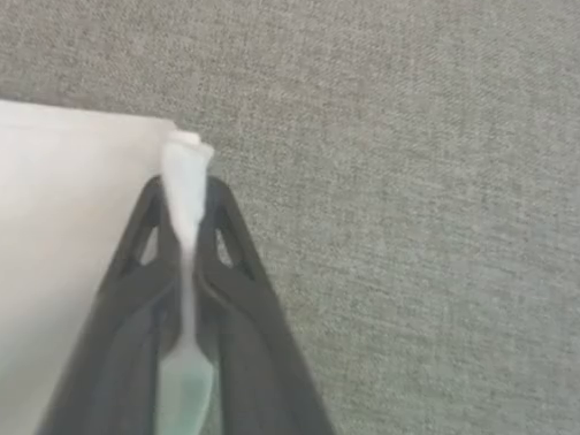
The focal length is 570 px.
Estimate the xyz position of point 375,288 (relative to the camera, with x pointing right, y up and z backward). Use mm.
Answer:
(18, -15, -134)

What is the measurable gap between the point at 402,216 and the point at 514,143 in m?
0.04

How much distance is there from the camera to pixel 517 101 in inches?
5.99

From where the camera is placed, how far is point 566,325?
14.7 centimetres

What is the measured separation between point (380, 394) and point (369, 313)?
0.02 meters

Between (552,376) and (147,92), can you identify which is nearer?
(147,92)

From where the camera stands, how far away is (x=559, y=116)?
155 mm

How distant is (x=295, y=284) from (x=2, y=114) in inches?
2.92

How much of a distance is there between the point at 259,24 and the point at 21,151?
64mm

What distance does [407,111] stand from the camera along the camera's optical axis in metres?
0.14

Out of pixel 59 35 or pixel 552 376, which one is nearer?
pixel 59 35

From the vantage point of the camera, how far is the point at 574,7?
164mm

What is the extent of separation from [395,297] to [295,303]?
0.89 inches

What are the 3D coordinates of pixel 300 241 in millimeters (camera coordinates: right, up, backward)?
(2, -5, -131)

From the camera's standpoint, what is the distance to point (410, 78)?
0.14m

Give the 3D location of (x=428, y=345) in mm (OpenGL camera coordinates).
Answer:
(29, -27, -137)

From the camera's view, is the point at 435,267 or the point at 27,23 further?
the point at 435,267

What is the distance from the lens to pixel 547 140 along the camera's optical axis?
15.2 cm

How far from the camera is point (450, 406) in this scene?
5.38 inches

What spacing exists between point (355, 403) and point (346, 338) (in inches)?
0.51

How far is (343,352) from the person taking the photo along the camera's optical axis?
131 mm
